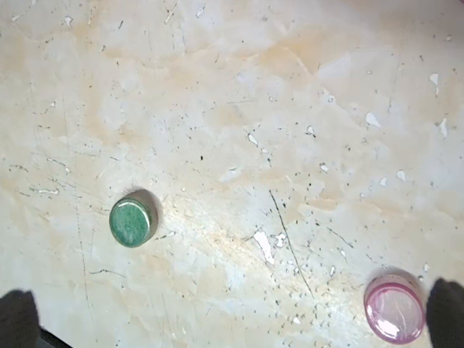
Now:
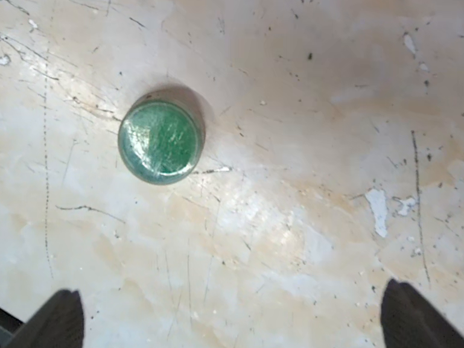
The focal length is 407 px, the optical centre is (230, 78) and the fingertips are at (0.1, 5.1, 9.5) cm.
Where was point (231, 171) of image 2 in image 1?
[175, 234]
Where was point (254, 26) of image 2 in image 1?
[170, 148]
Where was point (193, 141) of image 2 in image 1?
[145, 218]
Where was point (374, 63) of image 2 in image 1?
[236, 154]
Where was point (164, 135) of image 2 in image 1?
[130, 218]
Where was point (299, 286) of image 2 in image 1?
[230, 306]
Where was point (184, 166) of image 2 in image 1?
[143, 233]
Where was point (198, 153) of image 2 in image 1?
[152, 226]
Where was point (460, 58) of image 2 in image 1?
[283, 141]
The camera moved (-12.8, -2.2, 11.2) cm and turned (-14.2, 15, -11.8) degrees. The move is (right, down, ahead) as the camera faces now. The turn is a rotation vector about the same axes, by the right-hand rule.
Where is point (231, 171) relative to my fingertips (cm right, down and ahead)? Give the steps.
In image 1: (175, 234)
Lens distortion: small
Without the rotation = (175, 234) rotated by (14.2, -15, 11.8) degrees = (45, 109)
Disparity in x = 45 − 231 = -186 px
Pixels from centre = 45 − 230 = -185 px
Depth = (focal length × move right − pixels from centre × move ahead) ÷ disparity = (407 × (-12.8) − (-185) × 11.2) ÷ (-186) = (-5209.6 − (-2072)) ÷ (-186) = -3137.6 ÷ (-186) = 16.9 cm
Right of the camera ≈ 0.1 cm
Down from the camera ≈ 3.6 cm
Offset = (right, down, depth) − fingertips = (0.1, 3.6, 16.9) − (0.1, 5.1, 9.5) = (0.0, -1.5, 7.4) cm
Would closing now pinch that exact spot? no
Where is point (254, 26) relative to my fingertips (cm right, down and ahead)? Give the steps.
In image 1: (170, 148)
Lens distortion: small
Without the rotation = (170, 148) rotated by (14.2, -15, 11.8) degrees = (52, 22)
Disparity in x = 52 − 254 = -202 px
Pixels from centre = 52 − 230 = -178 px
Depth = (focal length × move right − pixels from centre × move ahead) ÷ disparity = (407 × (-12.8) − (-178) × 11.2) ÷ (-202) = (-5209.6 − (-1993.6)) ÷ (-202) = -3216 ÷ (-202) = 15.9 cm
Right of the camera = (x − centre x) × depth ÷ focal length = (254 − 230) × 15.9 ÷ 407 = 0.9 cm
Down from the camera = (y − centre y) × depth ÷ focal length = (26 − 78) × 15.9 ÷ 407 = -2.0 cm
Offset = (right, down, depth) − fingertips = (0.9, -2.0, 15.9) − (0.1, 5.1, 9.5) = (0.8, -7.1, 6.4) cm
Would closing now pinch that exact spot? no
